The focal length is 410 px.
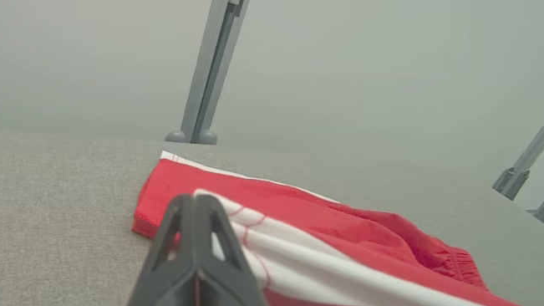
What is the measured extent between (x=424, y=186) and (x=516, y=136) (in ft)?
2.582

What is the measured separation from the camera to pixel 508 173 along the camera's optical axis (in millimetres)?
1330

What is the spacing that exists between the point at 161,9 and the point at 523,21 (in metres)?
0.818

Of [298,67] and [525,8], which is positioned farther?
[525,8]

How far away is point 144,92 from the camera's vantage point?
73.1 cm

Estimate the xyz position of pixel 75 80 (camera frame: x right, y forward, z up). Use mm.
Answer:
(-332, 664, 125)

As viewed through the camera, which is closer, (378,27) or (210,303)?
(210,303)

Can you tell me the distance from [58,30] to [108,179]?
0.378 m

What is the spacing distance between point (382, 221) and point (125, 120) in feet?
1.703

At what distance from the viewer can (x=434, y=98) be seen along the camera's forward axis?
3.407 ft

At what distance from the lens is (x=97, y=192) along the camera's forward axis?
1.111 feet

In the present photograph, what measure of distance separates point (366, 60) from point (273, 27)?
0.753 ft

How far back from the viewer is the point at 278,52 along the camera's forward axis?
2.677 feet

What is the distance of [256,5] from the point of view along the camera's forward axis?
748 mm

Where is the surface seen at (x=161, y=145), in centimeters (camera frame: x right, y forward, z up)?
(-12.8, 47.0, 1.0)

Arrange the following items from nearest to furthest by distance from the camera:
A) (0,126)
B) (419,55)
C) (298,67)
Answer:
(0,126) < (298,67) < (419,55)

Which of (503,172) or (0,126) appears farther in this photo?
(503,172)

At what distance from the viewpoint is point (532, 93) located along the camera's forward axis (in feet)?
3.834

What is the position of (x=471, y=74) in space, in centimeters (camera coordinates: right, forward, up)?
(46.0, 104.7, 18.0)

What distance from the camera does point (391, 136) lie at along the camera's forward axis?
105.7cm

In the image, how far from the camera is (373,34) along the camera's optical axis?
2.882ft

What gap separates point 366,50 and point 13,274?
797 mm

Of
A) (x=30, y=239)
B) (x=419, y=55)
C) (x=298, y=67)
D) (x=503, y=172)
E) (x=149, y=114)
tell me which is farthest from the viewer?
(x=503, y=172)
